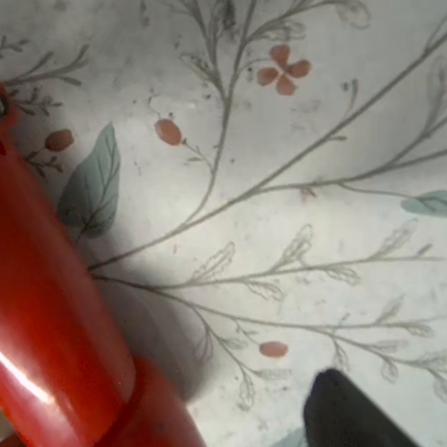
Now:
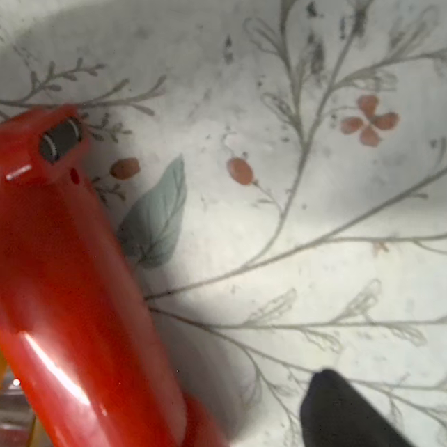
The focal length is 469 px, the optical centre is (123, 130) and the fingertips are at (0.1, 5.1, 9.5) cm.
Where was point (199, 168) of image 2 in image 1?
[129, 133]
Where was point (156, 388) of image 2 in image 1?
[102, 351]
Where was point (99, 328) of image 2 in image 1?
[38, 297]
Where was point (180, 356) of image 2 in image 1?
[131, 320]
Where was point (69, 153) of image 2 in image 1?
out of view
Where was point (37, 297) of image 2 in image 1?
out of view
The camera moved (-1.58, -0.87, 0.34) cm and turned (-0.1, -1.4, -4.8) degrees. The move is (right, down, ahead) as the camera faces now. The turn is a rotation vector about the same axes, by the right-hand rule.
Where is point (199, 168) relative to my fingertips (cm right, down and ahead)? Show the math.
Match in image 1: (129, 133)
Lens distortion: small
With the camera's turn undone = (129, 133) rotated by (0.1, 1.4, 4.8) degrees = (140, 133)
Shift in x = 140 - 199 = -59 px
Pixels from centre = 140 - 123 = 17 px
Depth = (focal length · move right - pixels from centre · move ahead) / shift = (469 · (-1.58) - 17 · 0.34) / (-59) = (-741.02 - 5.78) / (-59) = -746.8 / (-59) = 12.7 cm
Right of the camera = (x - centre x) · depth / focal length = (199 - 123) · 12.7 / 469 = 2.1 cm
Down from the camera = (y - centre y) · depth / focal length = (168 - 130) · 12.7 / 469 = 1.0 cm
From the fingertips = (right, down, depth) - fingertips = (2.1, 1.0, 12.7) - (0.1, 5.1, 9.5) = (2.0, -4.1, 3.2) cm
If I closed now, would that point be between the fingertips? no
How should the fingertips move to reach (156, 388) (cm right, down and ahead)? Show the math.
Match in image 1: (102, 351)
Lens distortion: small
With the camera's turn undone = (102, 351) rotated by (0.1, 1.4, 4.8) degrees = (95, 348)
Shift in x = 95 - 156 = -61 px
Pixels from centre = 95 - 123 = -28 px
Depth = (focal length · move right - pixels from centre · move ahead) / shift = (469 · (-1.58) - (-28) · 0.34) / (-61) = (-741.02 - (-9.52)) / (-61) = -731.5 / (-61) = 12.0 cm
Right of the camera ≈ 0.9 cm
Down from the camera ≈ 6.2 cm
From the fingertips = (right, down, depth) - fingertips = (0.9, 6.2, 12.0) - (0.1, 5.1, 9.5) = (0.8, 1.1, 2.5) cm
If I closed now, would that point be between the fingertips? no
